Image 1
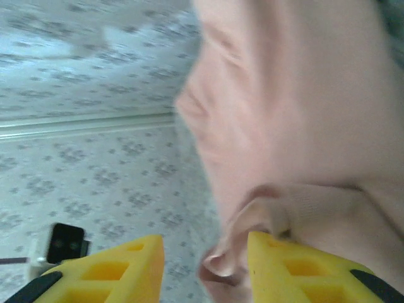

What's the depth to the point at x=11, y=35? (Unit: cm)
23.7 centimetres.
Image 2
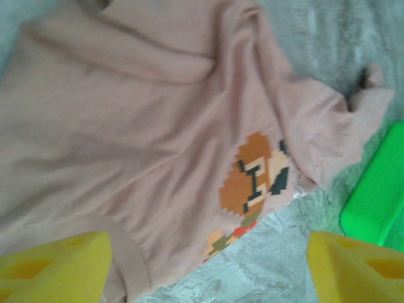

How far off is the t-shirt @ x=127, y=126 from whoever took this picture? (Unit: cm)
Maybe 20.5 centimetres.
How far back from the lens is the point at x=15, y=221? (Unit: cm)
The camera is 17.0 centimetres from the point at x=15, y=221.
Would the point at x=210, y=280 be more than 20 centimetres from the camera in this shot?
Yes
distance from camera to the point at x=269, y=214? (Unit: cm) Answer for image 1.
8.5 centimetres from the camera.
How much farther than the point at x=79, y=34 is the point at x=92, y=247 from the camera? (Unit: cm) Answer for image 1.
Around 26.1 centimetres, I think.
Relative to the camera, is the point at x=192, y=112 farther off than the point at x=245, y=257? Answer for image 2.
No
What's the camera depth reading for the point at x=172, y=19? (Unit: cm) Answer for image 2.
Maybe 20.4 centimetres.
